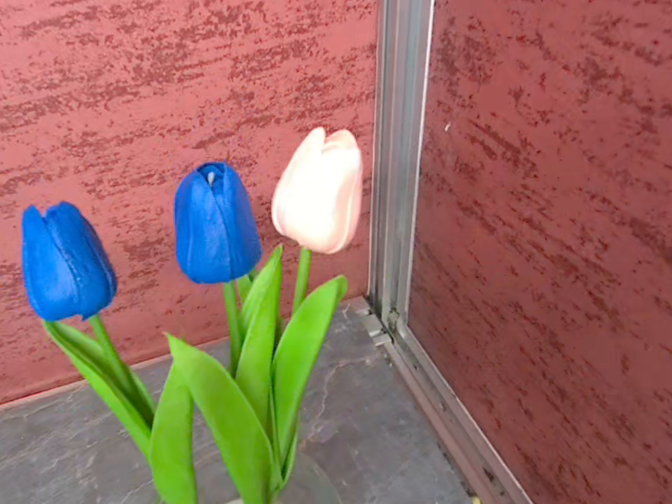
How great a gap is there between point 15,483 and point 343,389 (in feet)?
0.981

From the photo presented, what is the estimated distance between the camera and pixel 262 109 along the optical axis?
1.479 ft

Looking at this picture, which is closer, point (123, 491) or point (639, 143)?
point (639, 143)

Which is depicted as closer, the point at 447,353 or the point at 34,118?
the point at 34,118

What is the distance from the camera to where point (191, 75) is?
1.337 ft

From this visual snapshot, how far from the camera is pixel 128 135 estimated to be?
0.411 metres

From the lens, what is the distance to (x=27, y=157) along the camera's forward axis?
0.384 meters

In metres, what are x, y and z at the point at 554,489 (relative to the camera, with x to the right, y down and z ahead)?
(0.162, 0.171, 0.449)

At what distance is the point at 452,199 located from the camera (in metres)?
0.481

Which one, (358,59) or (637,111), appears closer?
(637,111)

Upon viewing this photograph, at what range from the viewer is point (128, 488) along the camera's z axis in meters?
0.420

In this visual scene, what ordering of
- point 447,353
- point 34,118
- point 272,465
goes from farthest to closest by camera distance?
point 447,353 → point 34,118 → point 272,465

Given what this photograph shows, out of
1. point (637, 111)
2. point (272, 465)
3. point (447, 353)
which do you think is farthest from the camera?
point (447, 353)

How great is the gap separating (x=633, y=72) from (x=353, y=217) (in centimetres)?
18.0

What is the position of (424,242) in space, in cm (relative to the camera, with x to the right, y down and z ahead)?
(8.0, -1.0, 54.4)

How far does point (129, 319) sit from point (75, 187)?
0.488 feet

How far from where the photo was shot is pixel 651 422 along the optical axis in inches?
13.56

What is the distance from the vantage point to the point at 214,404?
20.1cm

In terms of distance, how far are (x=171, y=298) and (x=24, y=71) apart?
24.2 centimetres

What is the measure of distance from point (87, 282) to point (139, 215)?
28.5 centimetres

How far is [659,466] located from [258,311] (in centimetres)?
27.1

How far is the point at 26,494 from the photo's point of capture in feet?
1.349

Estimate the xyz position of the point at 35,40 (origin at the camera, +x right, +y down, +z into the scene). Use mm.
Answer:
(-214, -140, 344)
